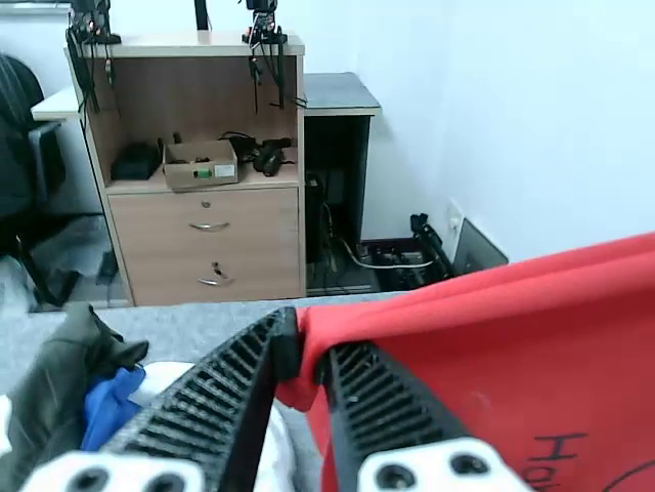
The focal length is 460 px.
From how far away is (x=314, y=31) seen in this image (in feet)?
5.70

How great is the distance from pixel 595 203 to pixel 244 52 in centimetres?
88.1

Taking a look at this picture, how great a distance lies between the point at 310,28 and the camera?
173.2cm

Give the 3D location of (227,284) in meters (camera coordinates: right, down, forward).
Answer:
(-0.279, 0.142, 1.486)

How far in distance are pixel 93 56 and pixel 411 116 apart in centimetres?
108.4

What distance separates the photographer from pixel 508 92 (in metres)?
1.20

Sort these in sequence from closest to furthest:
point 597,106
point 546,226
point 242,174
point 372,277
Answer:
point 597,106 < point 546,226 < point 242,174 < point 372,277

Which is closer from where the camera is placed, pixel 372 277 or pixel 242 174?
pixel 242 174

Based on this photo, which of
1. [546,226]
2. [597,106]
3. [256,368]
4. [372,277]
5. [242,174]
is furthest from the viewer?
[372,277]

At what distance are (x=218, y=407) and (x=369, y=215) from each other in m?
1.89

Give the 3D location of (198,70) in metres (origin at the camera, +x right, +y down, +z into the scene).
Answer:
(-0.349, -0.505, 1.394)

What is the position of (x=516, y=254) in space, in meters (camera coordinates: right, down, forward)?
(0.540, 0.039, 1.255)

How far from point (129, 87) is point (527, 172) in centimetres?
114.3

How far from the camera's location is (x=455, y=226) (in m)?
1.63

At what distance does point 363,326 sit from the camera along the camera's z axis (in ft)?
0.39

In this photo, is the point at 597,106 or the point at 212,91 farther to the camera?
the point at 212,91

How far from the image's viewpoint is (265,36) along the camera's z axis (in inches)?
46.52

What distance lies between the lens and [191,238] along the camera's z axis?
4.581 feet

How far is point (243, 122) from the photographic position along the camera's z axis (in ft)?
4.87

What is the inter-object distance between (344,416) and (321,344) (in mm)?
28

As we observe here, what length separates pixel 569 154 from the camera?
39.74 inches

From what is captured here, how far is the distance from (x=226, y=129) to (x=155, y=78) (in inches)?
9.91

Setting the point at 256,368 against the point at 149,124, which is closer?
the point at 256,368
